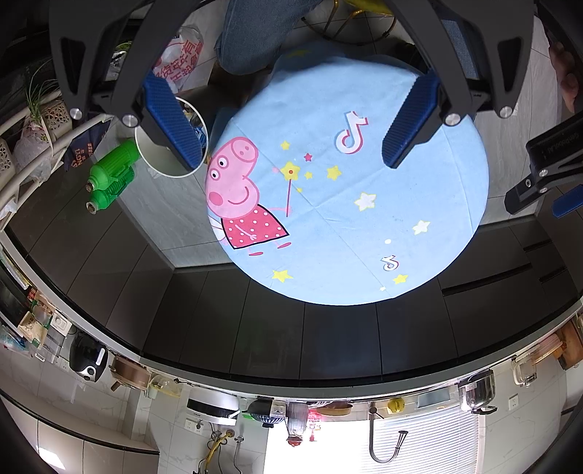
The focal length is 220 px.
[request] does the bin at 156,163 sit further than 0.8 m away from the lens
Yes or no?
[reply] no
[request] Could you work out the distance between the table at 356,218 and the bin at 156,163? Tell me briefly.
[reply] My estimate is 0.468 m.
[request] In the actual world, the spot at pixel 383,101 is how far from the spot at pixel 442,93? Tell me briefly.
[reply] I'd say 0.237 m.
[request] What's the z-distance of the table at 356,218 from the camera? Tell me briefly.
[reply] Looks like 0.385 m.
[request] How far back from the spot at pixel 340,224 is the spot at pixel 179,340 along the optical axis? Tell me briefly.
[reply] Something like 0.669 m.
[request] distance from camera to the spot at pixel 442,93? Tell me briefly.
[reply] 0.053 m.
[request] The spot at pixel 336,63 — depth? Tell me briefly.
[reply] 0.219 m, roughly.
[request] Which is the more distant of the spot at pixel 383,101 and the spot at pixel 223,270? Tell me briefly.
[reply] The more distant is the spot at pixel 223,270.
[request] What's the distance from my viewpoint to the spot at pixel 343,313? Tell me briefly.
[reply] Looks like 0.960 m.
